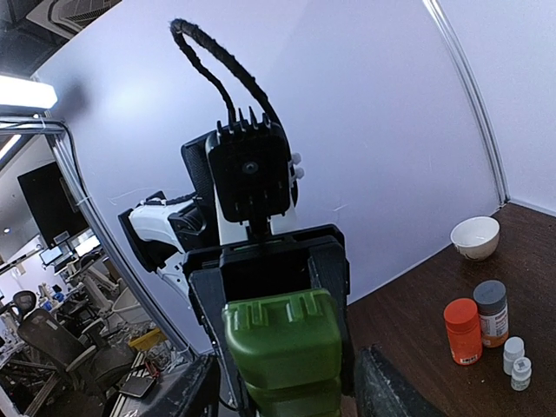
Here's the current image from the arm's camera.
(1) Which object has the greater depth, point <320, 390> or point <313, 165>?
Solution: point <313, 165>
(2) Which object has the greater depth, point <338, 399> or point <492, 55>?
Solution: point <492, 55>
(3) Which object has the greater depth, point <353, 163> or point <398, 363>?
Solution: point <353, 163>
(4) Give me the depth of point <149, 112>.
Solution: approx. 60.4 cm
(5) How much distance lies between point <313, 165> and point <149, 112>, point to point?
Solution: approx. 39.5 cm
